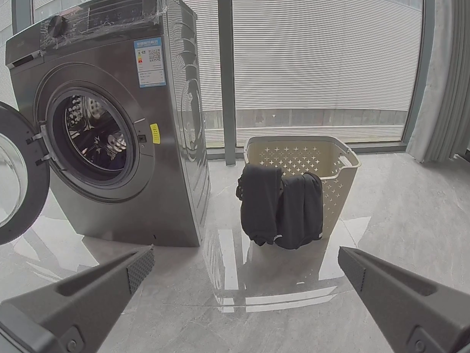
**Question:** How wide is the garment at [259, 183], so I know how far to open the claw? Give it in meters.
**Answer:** 0.105 m.

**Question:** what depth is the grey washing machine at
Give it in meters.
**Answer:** 0.417 m.

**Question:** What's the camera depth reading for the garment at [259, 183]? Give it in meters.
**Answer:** 0.549 m.

